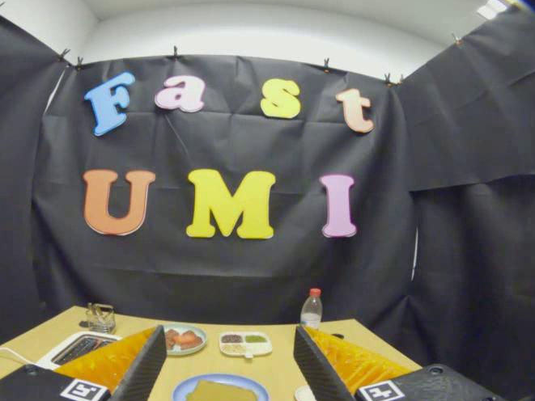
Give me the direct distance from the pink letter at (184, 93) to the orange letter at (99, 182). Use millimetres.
604
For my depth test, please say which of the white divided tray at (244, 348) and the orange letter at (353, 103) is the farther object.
orange letter
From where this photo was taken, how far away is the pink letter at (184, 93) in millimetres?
1063
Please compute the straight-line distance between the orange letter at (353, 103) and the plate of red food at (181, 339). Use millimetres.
1389
